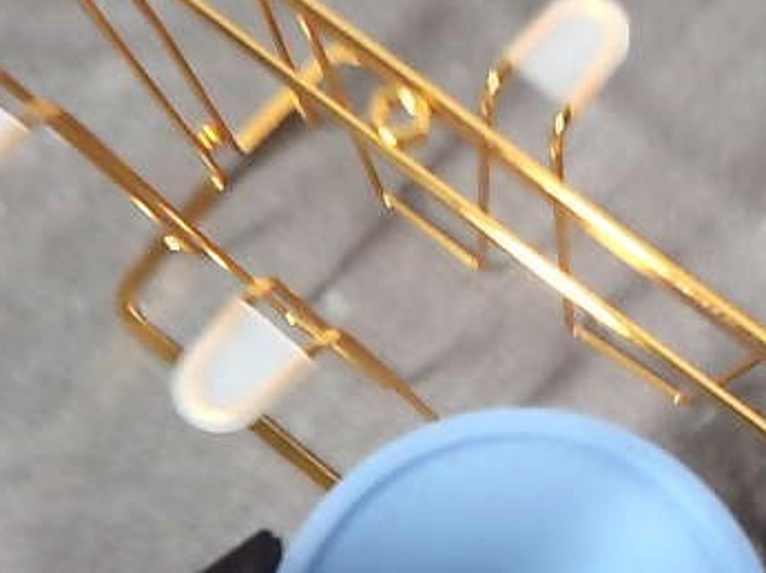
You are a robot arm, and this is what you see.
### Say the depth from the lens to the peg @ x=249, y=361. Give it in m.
~0.188 m

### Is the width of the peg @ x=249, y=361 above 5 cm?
nope

